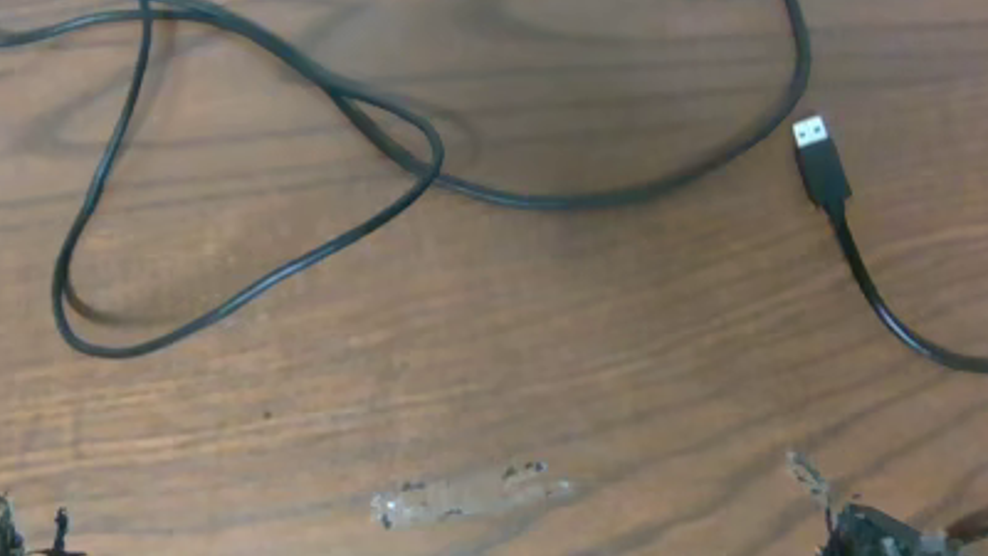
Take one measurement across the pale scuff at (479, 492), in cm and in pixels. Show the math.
Actual span ≈ 8.1 cm
Endpoints: (370, 513), (565, 477)
Span in pixels = √((565 − 370)² + (513 − 477)²) = 198 px
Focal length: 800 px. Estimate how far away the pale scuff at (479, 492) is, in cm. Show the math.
Depth = focal length × actual span ÷ span in pixels = 800 × 8.1 ÷ 198 = 32.7 cm
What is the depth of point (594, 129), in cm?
36.5
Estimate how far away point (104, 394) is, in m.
0.358
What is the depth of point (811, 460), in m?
0.316
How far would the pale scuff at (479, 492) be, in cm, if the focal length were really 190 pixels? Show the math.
Depth = focal length × actual span ÷ span in pixels = 190 × 8.1 ÷ 198 = 7.8 cm
